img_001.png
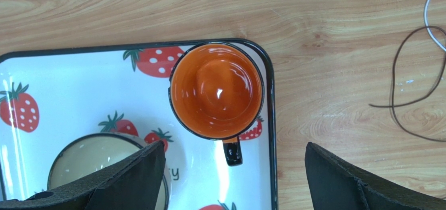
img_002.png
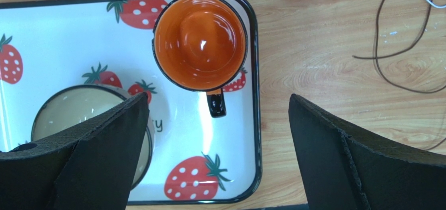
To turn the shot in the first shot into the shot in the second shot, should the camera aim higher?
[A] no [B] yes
A
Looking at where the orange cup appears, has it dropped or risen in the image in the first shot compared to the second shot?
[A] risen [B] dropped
B
